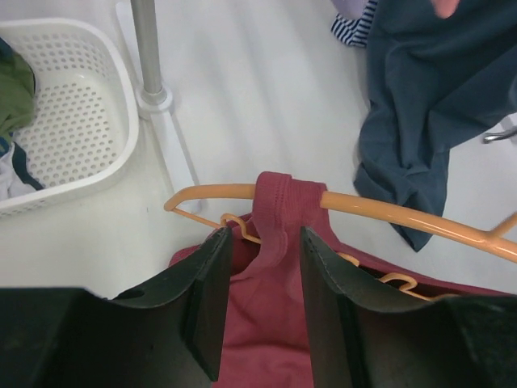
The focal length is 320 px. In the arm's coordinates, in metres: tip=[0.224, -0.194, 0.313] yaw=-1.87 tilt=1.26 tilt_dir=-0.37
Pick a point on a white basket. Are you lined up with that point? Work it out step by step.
White basket: at (81, 137)
Spot straight below the gripper: (219, 290)
Error right in the image ≈ -0.207 m
Error up in the image ≈ 0.204 m
Image right, in the arm's axes = (cos(yaw), sin(yaw)) = (cos(-1.87), sin(-1.87)) = (-0.295, -0.956)
Image up, in the arm's axes = (-sin(yaw), cos(yaw)) = (0.956, -0.295)
Move = error right · image right + error up · image up = -0.207 · (-0.295, -0.956) + 0.204 · (0.956, -0.295) = (0.256, 0.138) m
Target = tip + move = (0.224, -0.194) + (0.256, 0.138) = (0.480, -0.056) m
Length of the move = √(0.256² + 0.138²) = 0.291 m
Lined up (within 0.02 m)? 0.291 ≥ 0.02, so no
